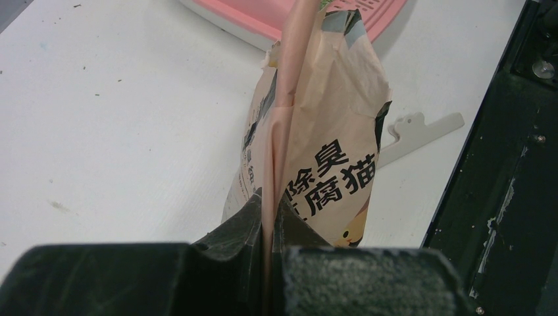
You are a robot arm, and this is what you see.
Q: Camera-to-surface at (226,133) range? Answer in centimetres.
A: 39.6 cm
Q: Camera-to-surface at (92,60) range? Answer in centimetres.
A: 43.3 cm
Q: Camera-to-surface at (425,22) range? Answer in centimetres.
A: 44.1 cm
